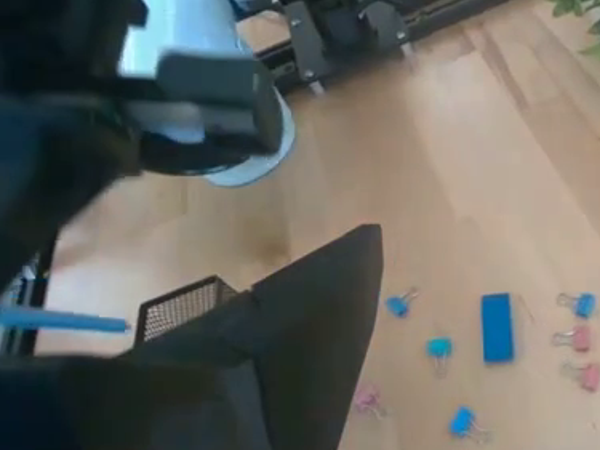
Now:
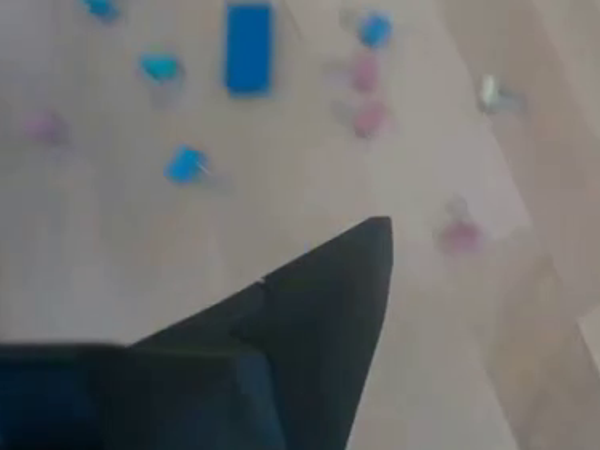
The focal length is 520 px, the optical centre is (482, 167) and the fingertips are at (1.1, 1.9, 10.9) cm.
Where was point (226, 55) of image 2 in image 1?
[482, 335]
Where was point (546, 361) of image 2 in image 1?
out of view
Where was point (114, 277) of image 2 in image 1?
out of view
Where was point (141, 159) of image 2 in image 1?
[431, 419]
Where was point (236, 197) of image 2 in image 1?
[500, 448]
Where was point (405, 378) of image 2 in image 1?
out of view
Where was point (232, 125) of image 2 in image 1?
[492, 389]
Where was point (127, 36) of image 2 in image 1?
[417, 327]
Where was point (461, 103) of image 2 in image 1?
out of view
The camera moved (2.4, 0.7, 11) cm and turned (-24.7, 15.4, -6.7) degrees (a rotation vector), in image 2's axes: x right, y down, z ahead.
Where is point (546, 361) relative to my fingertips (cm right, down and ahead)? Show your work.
Match in image 1: out of view, so can't triangulate
Depth ≈ 23.9 cm
Right of the camera = (x - centre x) × depth / focal length = (546 - 482) × 23.9 / 520 = 2.9 cm
Down from the camera = (y - centre y) × depth / focal length = (361 - 167) × 23.9 / 520 = 8.9 cm
From the fingertips = (right, down, depth) - fingertips = (2.9, 8.9, 23.9) - (1.1, 1.9, 10.9) = (1.8, 7.0, 13.0) cm
Between the fingers? no
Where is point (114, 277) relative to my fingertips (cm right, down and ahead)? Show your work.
Match in image 1: out of view, so can't triangulate
Depth ≈ 23.6 cm
Right of the camera ≈ -17.0 cm
Down from the camera ≈ 5.1 cm
From the fingertips = (right, down, depth) - fingertips = (-17.0, 5.1, 23.6) - (1.1, 1.9, 10.9) = (-18.1, 3.2, 12.7) cm
Between the fingers? no
